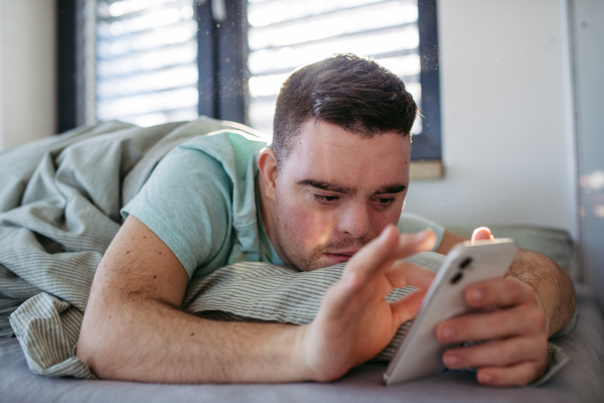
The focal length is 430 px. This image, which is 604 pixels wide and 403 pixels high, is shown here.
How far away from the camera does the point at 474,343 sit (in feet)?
1.39

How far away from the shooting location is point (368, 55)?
2.33 feet

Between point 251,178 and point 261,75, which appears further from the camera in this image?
point 261,75

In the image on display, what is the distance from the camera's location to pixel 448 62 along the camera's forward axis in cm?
77

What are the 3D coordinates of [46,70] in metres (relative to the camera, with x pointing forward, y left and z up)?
(2.06, 1.22, 0.63)

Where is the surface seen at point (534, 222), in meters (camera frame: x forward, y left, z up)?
(1.16, -0.62, -0.06)

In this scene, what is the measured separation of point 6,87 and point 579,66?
6.96ft

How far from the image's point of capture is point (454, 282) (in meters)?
0.34

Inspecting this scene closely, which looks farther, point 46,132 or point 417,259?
point 46,132

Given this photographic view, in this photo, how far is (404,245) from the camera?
34 cm

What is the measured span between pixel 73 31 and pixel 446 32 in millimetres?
1985

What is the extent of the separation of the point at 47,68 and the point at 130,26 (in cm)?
52

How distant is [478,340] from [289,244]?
0.37 metres

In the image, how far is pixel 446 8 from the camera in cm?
71

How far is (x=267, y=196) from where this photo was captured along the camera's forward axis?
0.76m

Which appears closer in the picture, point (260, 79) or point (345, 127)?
point (345, 127)

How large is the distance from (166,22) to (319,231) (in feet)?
4.86

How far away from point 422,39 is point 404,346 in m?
0.52

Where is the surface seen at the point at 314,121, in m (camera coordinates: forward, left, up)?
(0.63, -0.02, 0.12)

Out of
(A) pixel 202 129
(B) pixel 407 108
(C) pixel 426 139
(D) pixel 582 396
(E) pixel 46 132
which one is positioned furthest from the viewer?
(E) pixel 46 132

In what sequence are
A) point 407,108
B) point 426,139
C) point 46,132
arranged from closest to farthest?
1. point 407,108
2. point 426,139
3. point 46,132

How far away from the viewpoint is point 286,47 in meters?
0.91

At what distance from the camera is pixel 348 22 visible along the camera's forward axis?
35.3 inches
